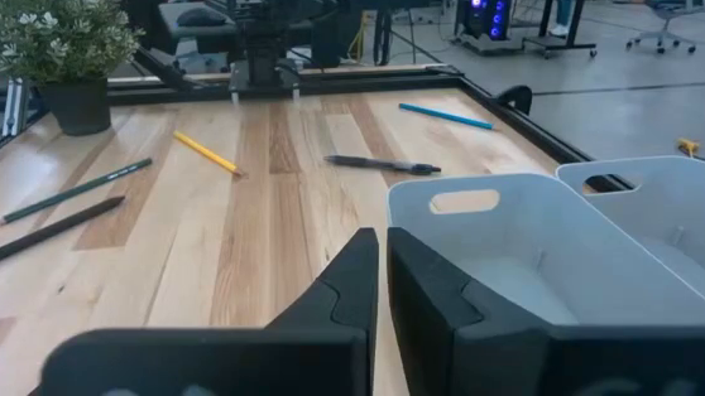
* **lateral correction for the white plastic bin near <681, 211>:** right
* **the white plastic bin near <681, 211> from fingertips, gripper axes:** 28.3 cm to the right, then 10.0 cm down, then 22.0 cm forward
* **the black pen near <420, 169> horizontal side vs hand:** right
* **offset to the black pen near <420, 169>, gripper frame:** 8.3 cm to the right, then 11.5 cm down, then 36.3 cm forward
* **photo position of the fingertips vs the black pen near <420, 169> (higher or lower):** lower
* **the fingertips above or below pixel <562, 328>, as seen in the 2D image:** above
